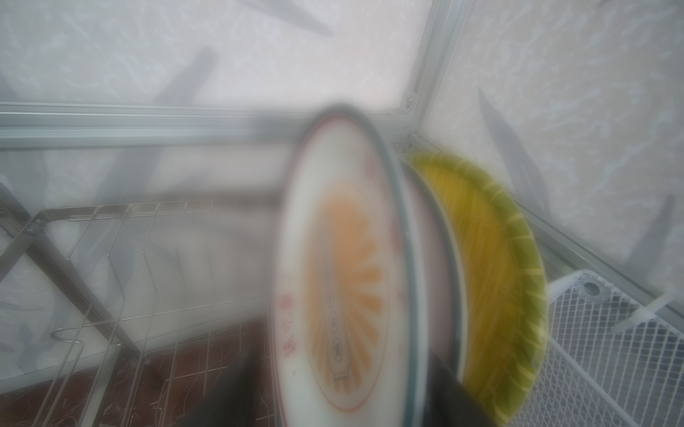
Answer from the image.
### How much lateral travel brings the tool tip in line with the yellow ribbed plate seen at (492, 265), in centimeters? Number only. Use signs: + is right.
+9

